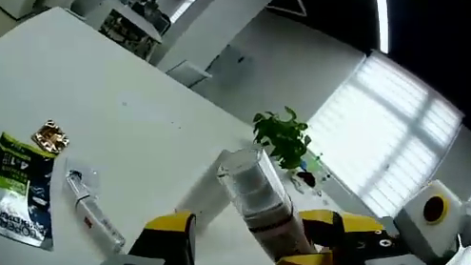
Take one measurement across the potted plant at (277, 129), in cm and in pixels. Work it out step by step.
Actual size ~ 34.6 cm
Endpoints: (261, 113), (303, 155)
Size in the image = sqrt((303 - 261)**2 + (155 - 113)**2) = 59 px
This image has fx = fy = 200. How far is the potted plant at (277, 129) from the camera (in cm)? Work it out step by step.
Depth = focal length * actual size / size in the image = 200 * 34.6 / 59 = 117.3 cm
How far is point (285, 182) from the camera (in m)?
1.180
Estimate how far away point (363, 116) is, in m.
2.486
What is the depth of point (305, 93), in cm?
290.3
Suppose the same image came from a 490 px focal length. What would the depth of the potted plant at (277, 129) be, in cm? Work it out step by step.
Depth = focal length * actual size / size in the image = 490 * 34.6 / 59 = 287.4 cm
